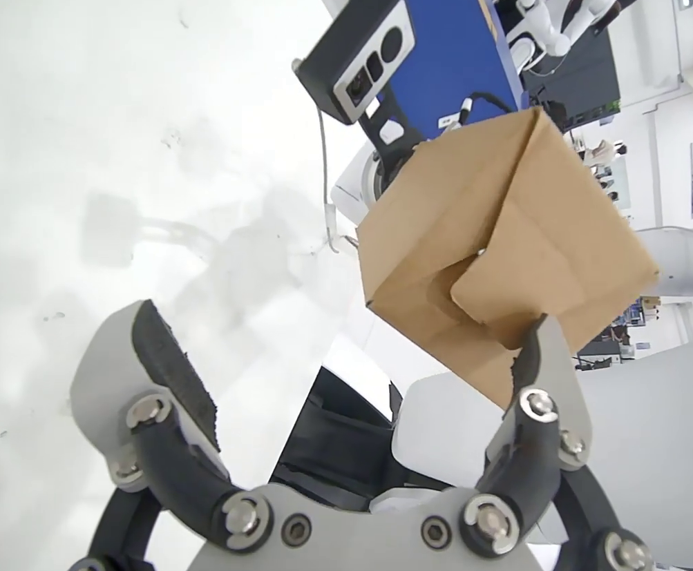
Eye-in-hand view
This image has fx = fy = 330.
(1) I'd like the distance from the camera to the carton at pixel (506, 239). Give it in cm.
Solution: 10.8
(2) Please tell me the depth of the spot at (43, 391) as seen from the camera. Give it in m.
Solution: 0.223
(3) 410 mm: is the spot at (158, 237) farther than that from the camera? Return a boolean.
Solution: False
